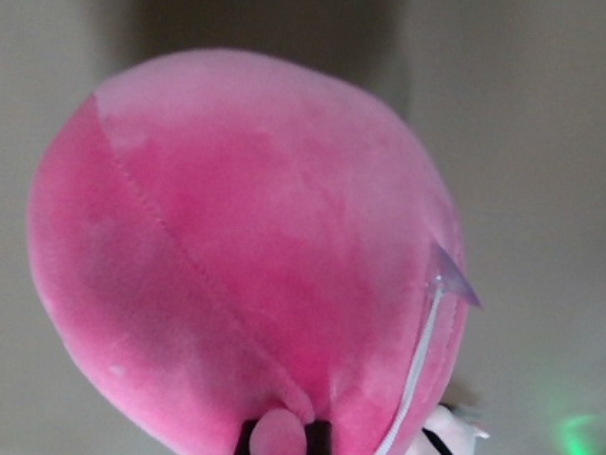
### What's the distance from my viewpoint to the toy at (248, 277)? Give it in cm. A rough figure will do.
~16 cm.

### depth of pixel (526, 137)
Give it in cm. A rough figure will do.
~36 cm.

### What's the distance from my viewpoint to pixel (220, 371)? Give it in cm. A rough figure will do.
~16 cm.

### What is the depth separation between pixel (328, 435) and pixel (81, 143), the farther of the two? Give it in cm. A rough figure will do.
~3 cm.

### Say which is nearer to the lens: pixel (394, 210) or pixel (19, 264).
Pixel (394, 210).

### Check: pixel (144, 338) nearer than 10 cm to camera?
No.

